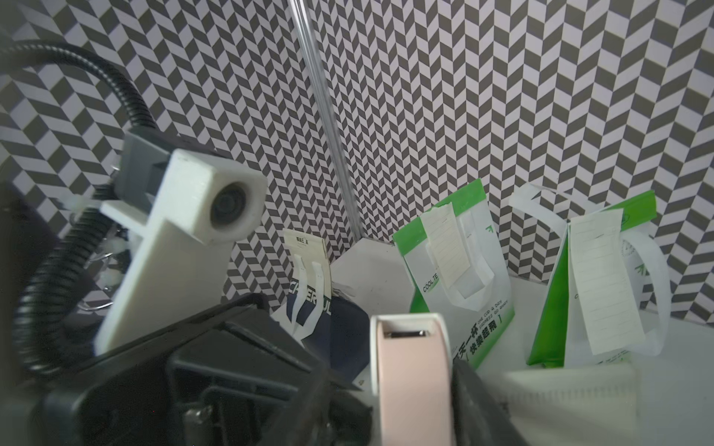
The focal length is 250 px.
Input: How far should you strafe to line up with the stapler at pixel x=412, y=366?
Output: Maybe 0.011 meters right.
